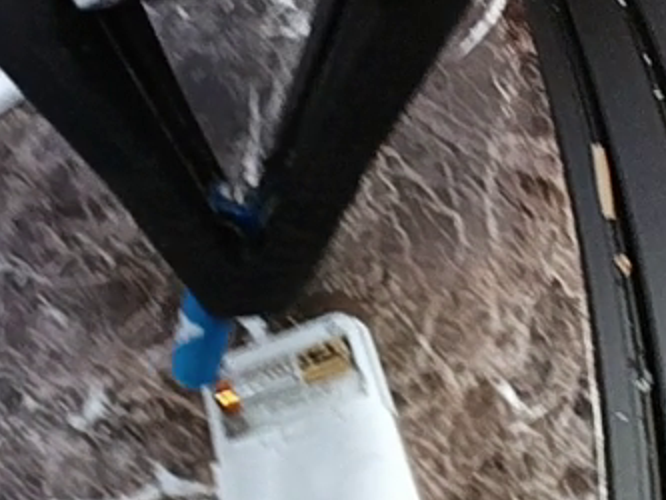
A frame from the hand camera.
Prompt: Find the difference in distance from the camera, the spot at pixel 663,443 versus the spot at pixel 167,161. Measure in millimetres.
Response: 84 mm

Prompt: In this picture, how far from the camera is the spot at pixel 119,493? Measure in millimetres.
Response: 212 mm

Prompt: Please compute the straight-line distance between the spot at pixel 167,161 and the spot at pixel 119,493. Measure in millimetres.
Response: 159 mm

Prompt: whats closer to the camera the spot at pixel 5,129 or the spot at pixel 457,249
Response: the spot at pixel 457,249

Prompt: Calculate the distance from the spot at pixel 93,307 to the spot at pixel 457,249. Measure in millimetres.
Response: 138 mm

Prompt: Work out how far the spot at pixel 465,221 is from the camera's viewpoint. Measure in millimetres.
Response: 229 mm

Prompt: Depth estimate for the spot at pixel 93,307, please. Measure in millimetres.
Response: 253 mm

